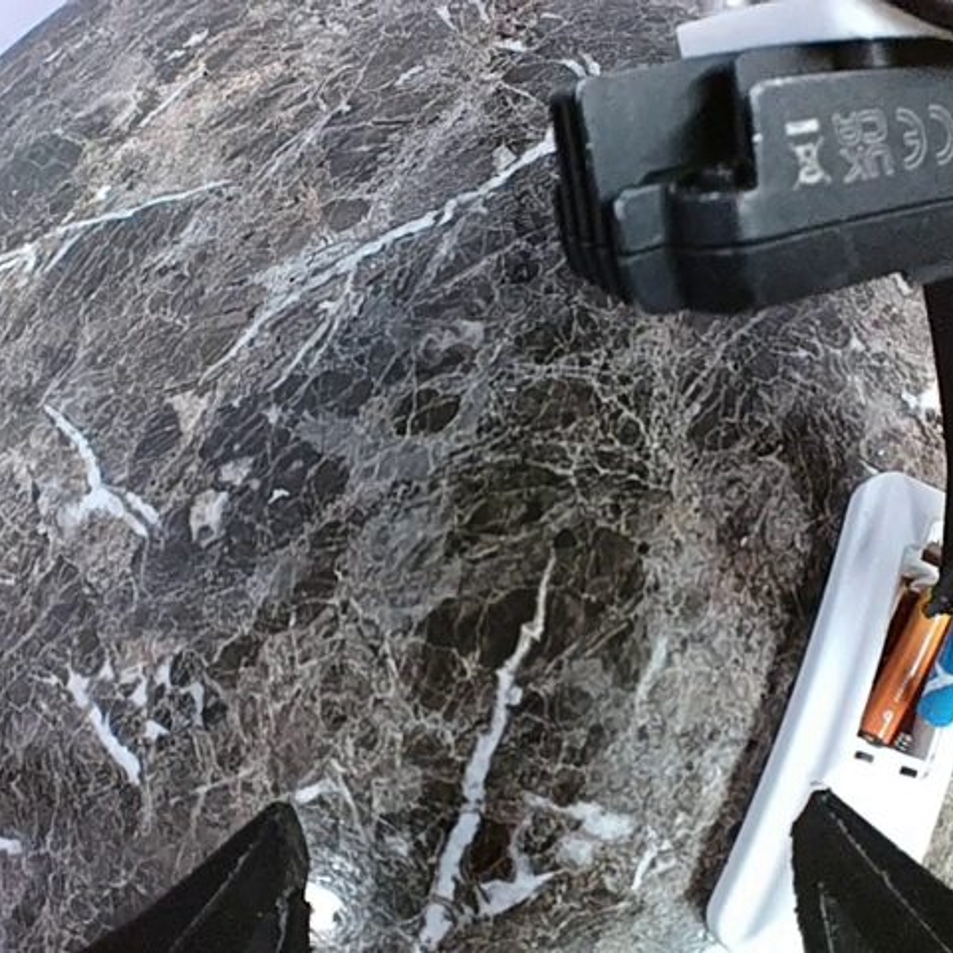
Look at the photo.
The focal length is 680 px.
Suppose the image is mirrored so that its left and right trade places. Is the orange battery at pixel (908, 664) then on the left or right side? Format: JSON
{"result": "left"}

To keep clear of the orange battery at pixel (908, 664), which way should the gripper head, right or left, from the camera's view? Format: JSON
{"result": "left"}

